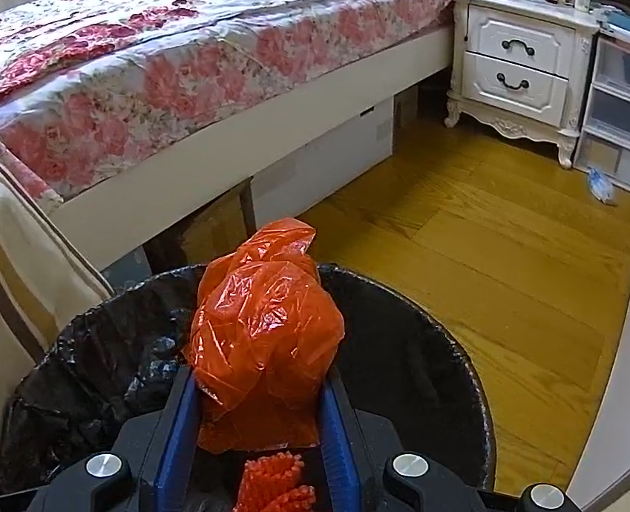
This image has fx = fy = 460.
depth at the point at (163, 72) (centimeters): 73
camera-to-point at (556, 163) distance (centimeters): 153
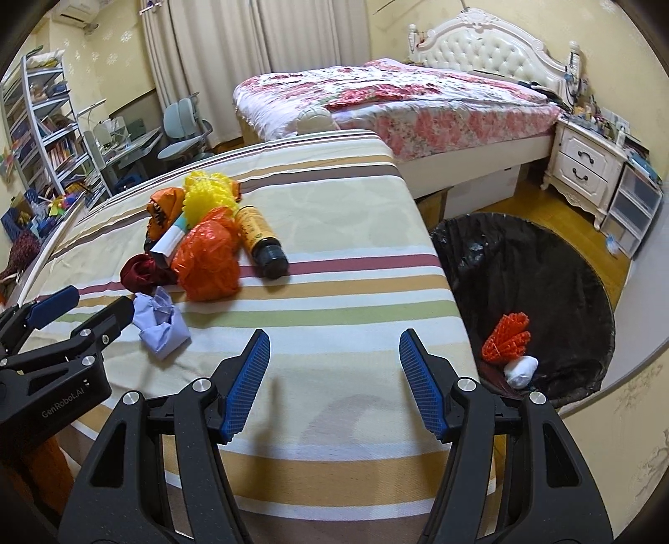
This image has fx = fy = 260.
depth at the point at (207, 394) (centimeters): 7
camera-to-point at (521, 198) distance (centimeters): 125
